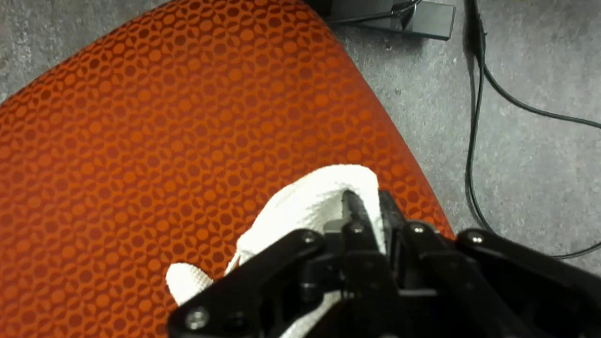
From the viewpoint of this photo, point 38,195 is 36 centimeters away.
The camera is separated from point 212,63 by 36 centimeters.
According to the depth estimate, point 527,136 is 79 centimeters from the camera.
